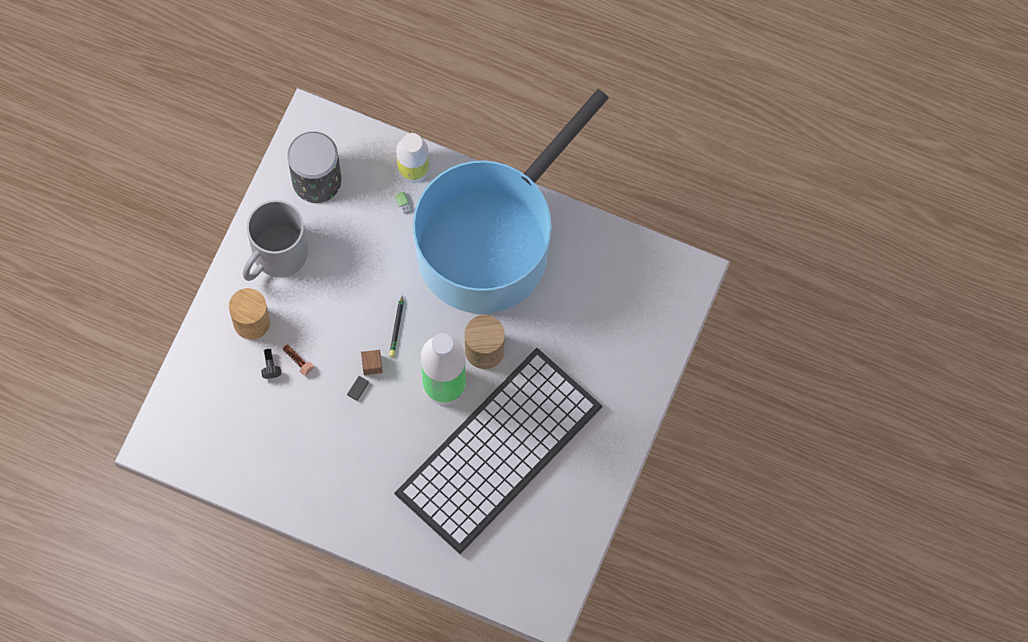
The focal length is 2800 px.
The distance from the plug at pixel (403,202) to the keyboard at pixel (498,450) is 0.41 metres.
The picture puts the pen at pixel (396,327) at a depth of 4.10 metres.
Straight-line distance, the pen at pixel (396,327) to the bottle at pixel (443,369): 0.20 metres.
Measured in 3D, the distance from the point at (525,188) to the point at (542,251) is 0.11 metres.
